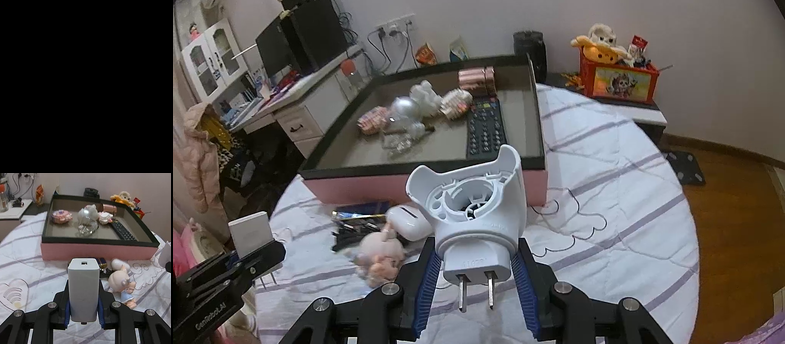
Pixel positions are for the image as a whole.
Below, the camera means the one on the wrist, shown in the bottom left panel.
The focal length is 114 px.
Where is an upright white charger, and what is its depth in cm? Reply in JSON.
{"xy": [83, 289], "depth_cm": 8.0}
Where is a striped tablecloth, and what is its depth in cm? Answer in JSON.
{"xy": [34, 261], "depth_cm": 21.6}
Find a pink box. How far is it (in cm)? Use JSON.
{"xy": [96, 250], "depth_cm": 22.6}
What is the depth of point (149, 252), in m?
0.258
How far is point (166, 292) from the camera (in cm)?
21.3
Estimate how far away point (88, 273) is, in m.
0.079
